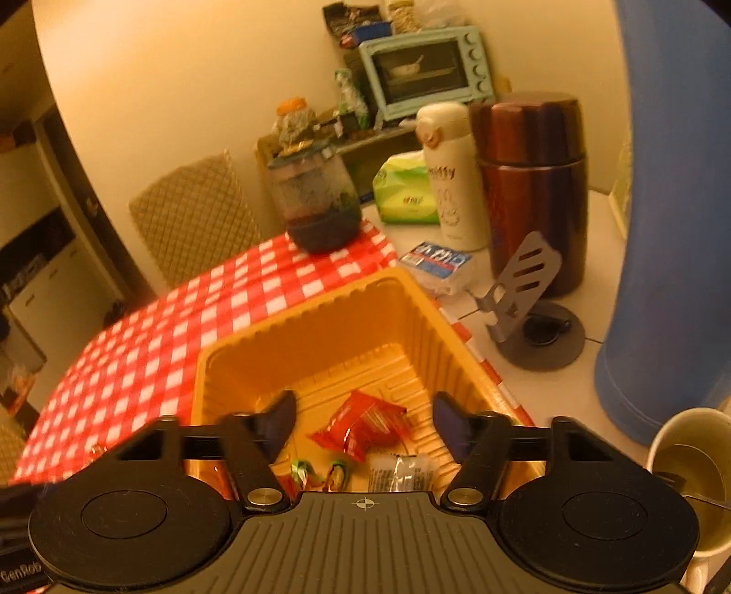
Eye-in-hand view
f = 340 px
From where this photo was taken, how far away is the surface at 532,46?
0.708 m
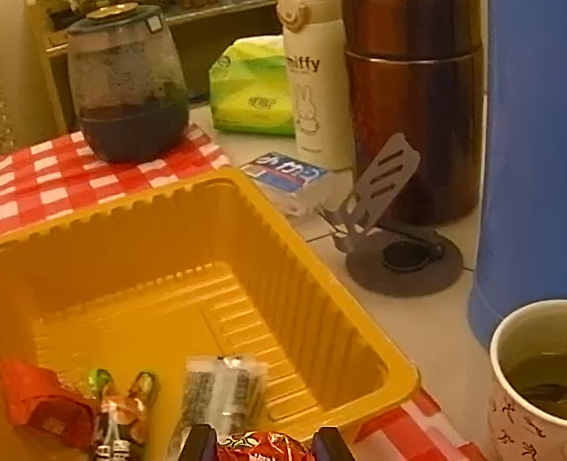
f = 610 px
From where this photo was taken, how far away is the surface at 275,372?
0.381 m
